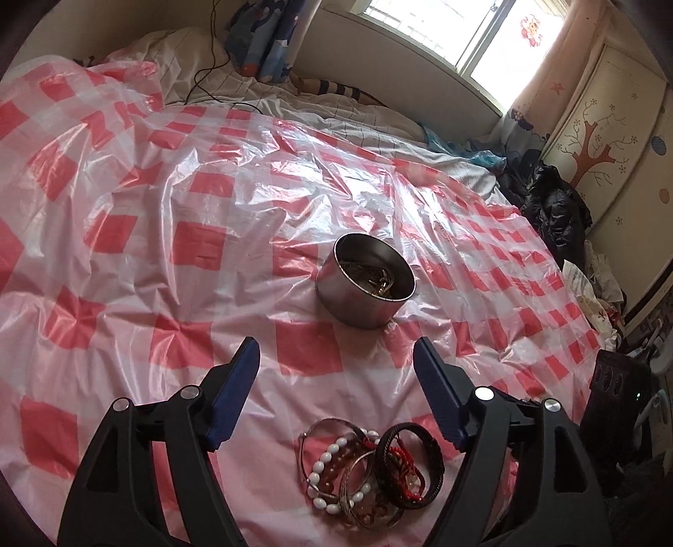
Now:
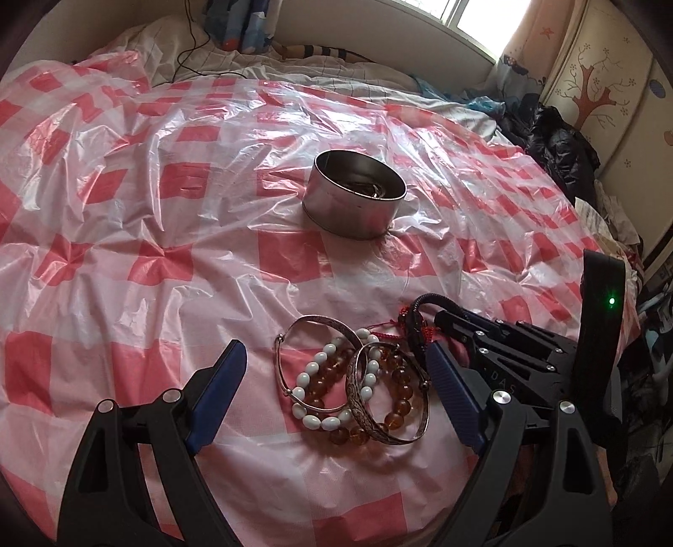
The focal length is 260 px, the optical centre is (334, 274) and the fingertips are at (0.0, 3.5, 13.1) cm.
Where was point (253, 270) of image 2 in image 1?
[272, 363]
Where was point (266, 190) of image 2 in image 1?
[282, 269]
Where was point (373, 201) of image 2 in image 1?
[385, 302]
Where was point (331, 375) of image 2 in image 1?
[341, 463]
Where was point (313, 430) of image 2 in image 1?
[322, 509]
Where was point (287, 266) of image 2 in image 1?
[302, 359]
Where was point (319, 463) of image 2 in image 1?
[329, 530]
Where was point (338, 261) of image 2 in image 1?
[348, 354]
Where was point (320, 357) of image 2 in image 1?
[333, 448]
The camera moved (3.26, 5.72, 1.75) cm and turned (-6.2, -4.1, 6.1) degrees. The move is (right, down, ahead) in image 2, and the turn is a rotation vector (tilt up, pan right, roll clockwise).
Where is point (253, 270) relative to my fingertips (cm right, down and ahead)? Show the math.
Same point in image 1: (272, 363)
Lens distortion: too large to triangulate
Depth by eye ~ 19.2 cm
Right of the camera ~ -6.2 cm
Down from the camera ~ -0.3 cm
From the fingertips = (right, down, depth) - fingertips = (-6.2, -0.3, 19.2) - (0.0, 3.5, 13.1) = (-6.2, -3.8, 6.1) cm
Between the fingers? no
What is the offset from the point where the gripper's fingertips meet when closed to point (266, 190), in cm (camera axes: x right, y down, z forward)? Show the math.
Same point in image 1: (282, 269)
Lens distortion: too large to triangulate
Depth by eye ~ 25.2 cm
Right of the camera ~ -7.0 cm
Down from the camera ~ -8.7 cm
From the fingertips = (right, down, depth) - fingertips = (-7.0, -8.7, 25.2) - (0.0, 3.5, 13.1) = (-7.0, -12.2, 12.1) cm
Between the fingers? no
